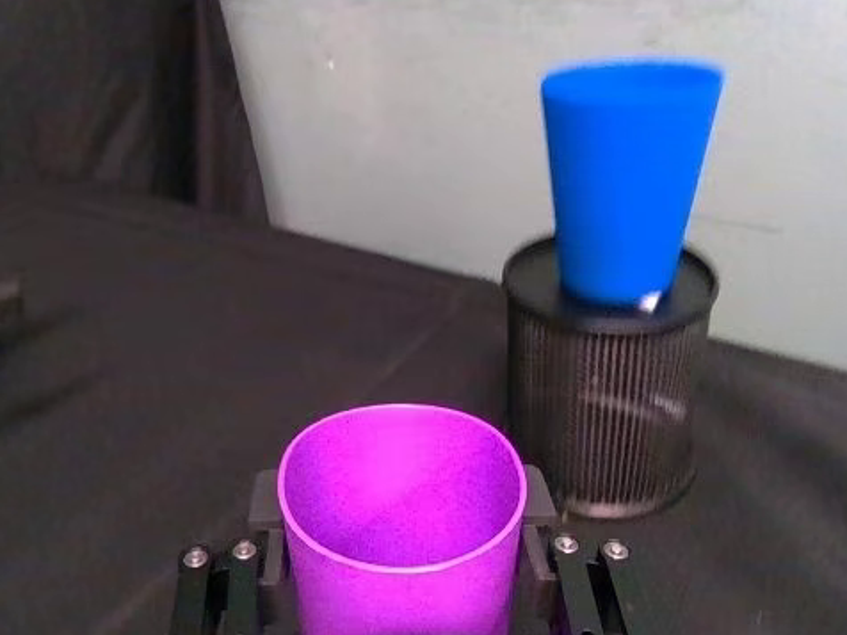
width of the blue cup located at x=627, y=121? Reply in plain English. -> I'd put it at 5.0 centimetres.
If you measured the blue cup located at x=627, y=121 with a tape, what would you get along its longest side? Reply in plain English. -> About 10.2 centimetres.
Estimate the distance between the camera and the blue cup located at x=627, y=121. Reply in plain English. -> Roughly 23.2 centimetres.
